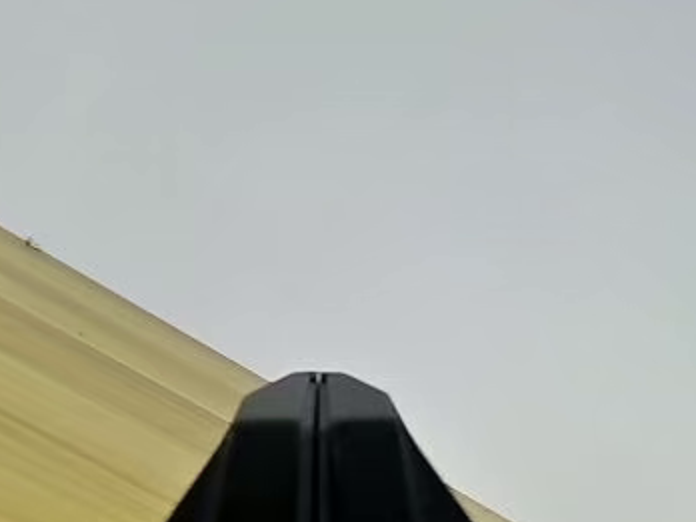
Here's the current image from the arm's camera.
the spot at pixel 227,81 depth estimate ... 20.4 inches.
the spot at pixel 591,49 z distance from camera ... 21.3 inches.
measured distance the spot at pixel 591,49 to the spot at pixel 149,281 ... 16.9 inches.
the spot at pixel 227,81 → the spot at pixel 189,301 length ... 7.6 inches.
the spot at pixel 149,281 distance from viewpoint ... 21.5 inches.
depth at the spot at pixel 185,291 ... 21.6 inches.
the spot at pixel 101,273 depth from viewpoint ... 21.4 inches.
sensor-to-spot at pixel 189,301 distance ... 21.7 inches.
